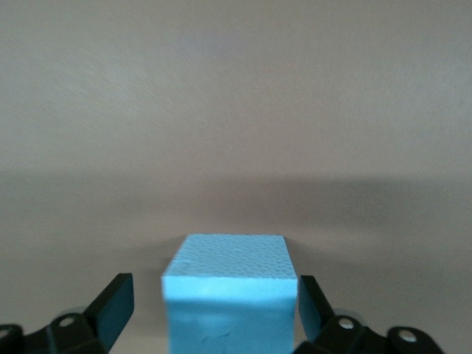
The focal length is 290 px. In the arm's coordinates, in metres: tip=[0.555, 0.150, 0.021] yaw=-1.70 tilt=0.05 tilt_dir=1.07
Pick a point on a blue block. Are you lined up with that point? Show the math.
Blue block: pixel (229, 291)
Where the gripper would land: (219, 282)
Error right in the image: about 0.009 m
Error up in the image: about 0.011 m (as if seen from straight overhead; perspective puts the point's pixel below the landing spot)
Image right, in the arm's axes = (cos(yaw), sin(yaw)) = (cos(-1.70), sin(-1.70)) = (-0.129, -0.992)
Image up, in the arm's axes = (-sin(yaw), cos(yaw)) = (0.992, -0.129)
Move = error right * image right + error up * image up = 0.009 * (-0.129, -0.992) + 0.011 * (0.992, -0.129) = (0.010, -0.010) m
Target = tip + move = (0.555, 0.150) + (0.010, -0.010) = (0.565, 0.140) m
Length of the move = sqrt(0.010^2 + (-0.010)^2) = 0.014 m
Lined up (within 0.02 m)? 0.014 < 0.02, so yes
